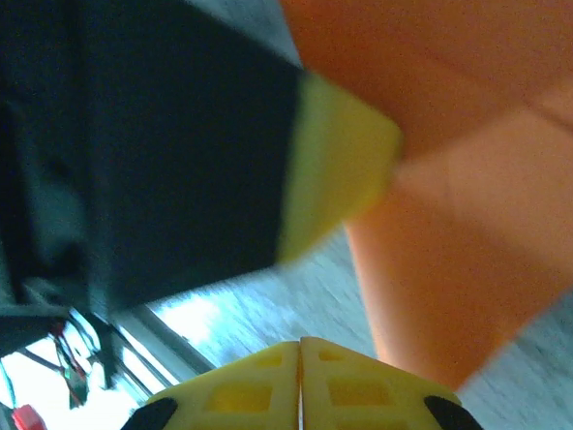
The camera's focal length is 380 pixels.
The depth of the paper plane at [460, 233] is 8.6 centimetres.
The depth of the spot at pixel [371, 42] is 8.7 centimetres.
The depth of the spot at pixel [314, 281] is 12.3 centimetres.
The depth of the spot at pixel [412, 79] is 8.4 centimetres.
